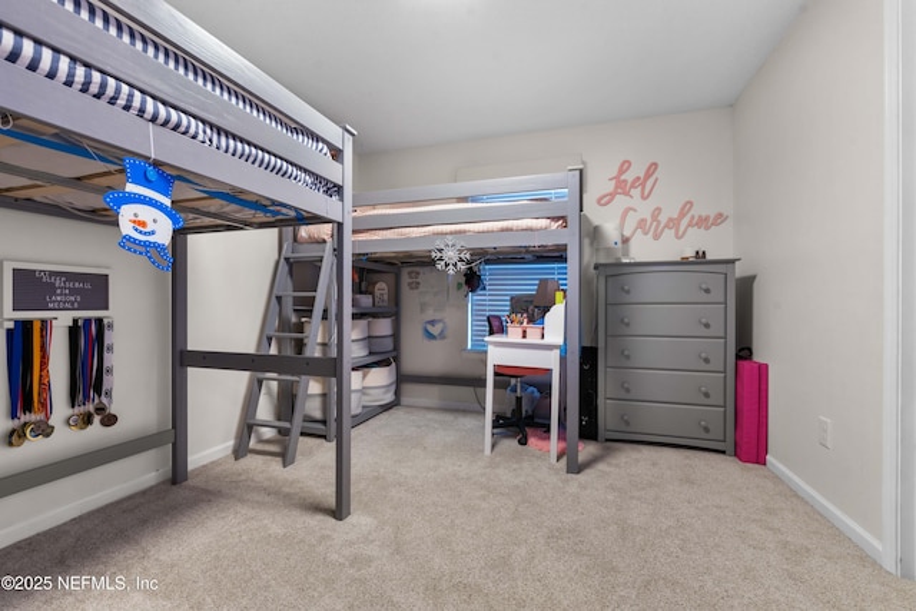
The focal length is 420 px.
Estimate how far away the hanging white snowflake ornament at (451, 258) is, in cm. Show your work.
Edges: (430, 255), (471, 255)
Physical size ≈ 25.3 cm
Size in the image = 471 − 430 = 41 px
Depth = focal length × physical size ÷ size in the image = 420 × 25.3 ÷ 41 = 259.2 cm
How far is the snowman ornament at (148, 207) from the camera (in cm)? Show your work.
Edges: (151, 163), (152, 265)
Physical size ≈ 25.9 cm
Size in the image = √((152 − 151)² + (265 − 163)²) = 102 px
Depth = focal length × physical size ÷ size in the image = 420 × 25.9 ÷ 102 = 106.6 cm
